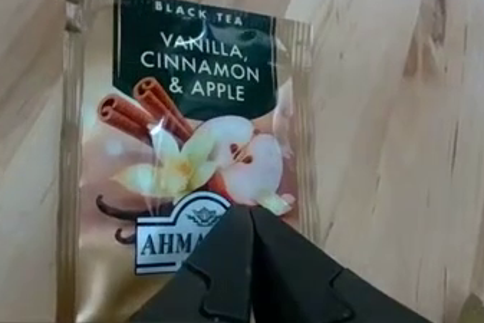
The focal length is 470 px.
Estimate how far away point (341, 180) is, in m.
0.107
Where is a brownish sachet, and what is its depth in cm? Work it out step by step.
Pixel: (217, 162)
Edge pixels: (61, 150), (310, 150)
Apparent size = 310 − 61 = 249 px
True size ≈ 5.4 cm
Depth = focal length × true size ÷ apparent size = 470 × 5.4 ÷ 249 = 10.2 cm
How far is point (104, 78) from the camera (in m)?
0.091
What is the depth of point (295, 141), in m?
0.105
